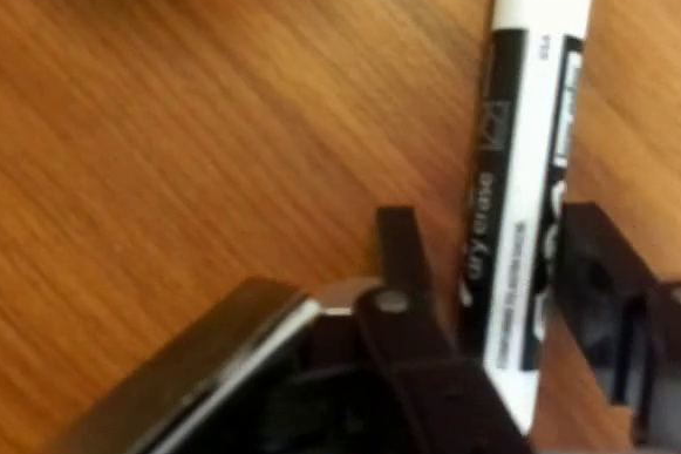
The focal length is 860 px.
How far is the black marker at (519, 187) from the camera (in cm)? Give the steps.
Actual size ~ 1.8 cm
Opposite edges: (473, 181), (564, 194)
Size in the image = sqrt((564 - 473)**2 + (194 - 181)**2) = 92 px
Depth = focal length * actual size / size in the image = 860 * 1.8 / 92 = 16.8 cm
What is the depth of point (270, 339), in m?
0.117
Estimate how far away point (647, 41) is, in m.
0.182
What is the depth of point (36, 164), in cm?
18.4
